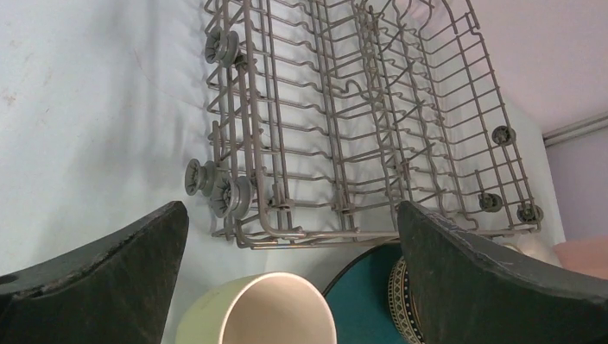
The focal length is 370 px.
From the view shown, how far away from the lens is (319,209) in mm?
399

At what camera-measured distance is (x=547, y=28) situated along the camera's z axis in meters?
0.682

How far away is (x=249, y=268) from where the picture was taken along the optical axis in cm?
32.9

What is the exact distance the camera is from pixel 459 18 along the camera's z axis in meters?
0.632

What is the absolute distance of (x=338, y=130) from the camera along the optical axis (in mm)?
450

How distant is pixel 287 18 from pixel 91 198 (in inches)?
12.50

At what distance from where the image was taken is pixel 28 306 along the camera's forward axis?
0.061 m

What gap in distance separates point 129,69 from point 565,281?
1.101 feet

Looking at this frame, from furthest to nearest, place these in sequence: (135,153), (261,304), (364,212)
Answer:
(364,212)
(135,153)
(261,304)

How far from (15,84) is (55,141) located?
50 mm

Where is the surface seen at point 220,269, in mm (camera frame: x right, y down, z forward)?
(-71, 82, 313)

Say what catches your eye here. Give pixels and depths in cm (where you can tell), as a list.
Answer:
- yellow mug (271, 328): 27.4 cm
- rack (358, 103)

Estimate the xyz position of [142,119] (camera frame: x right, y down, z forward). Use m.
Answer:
(-0.137, -0.045, 0.309)

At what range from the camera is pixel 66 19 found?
0.295 m

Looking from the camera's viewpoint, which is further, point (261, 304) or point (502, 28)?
point (502, 28)

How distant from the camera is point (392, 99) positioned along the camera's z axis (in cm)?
55.0

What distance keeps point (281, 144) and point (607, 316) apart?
35.0 cm

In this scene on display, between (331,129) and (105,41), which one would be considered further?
(331,129)
